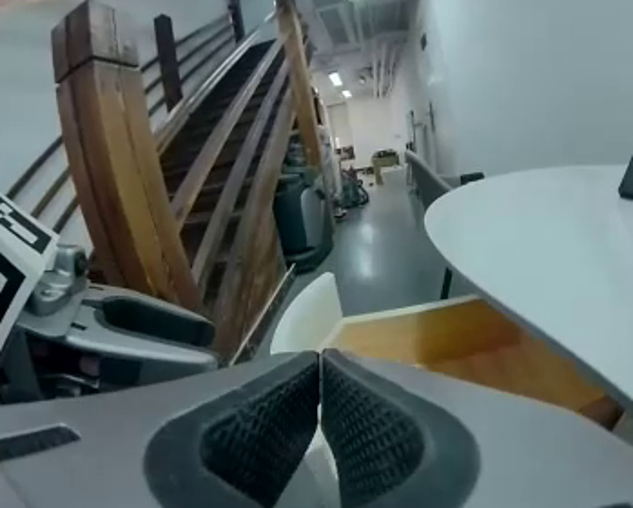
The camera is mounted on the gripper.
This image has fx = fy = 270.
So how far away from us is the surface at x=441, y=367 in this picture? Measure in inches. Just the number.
15.3
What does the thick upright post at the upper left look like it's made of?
Wood
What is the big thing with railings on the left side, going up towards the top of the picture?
A staircase
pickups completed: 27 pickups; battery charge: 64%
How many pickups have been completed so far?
So far, 27 pickups have been completed.
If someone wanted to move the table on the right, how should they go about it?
Clear anything off the top first, then lift it by its edges and keep it level.
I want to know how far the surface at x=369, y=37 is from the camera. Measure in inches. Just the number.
125.2
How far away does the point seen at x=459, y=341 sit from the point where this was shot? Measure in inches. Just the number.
15.0
